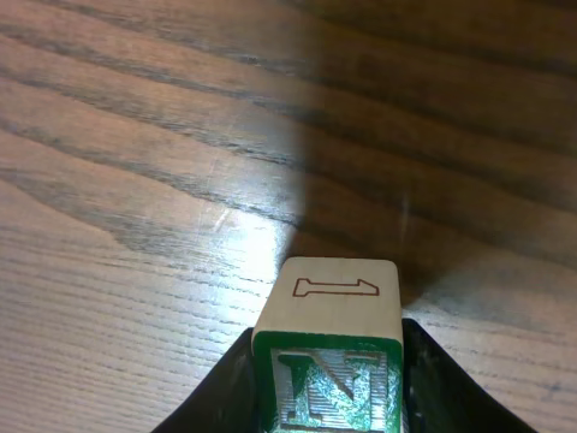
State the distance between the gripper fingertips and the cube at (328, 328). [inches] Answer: Around 0.8 inches to the cube at (328, 328).
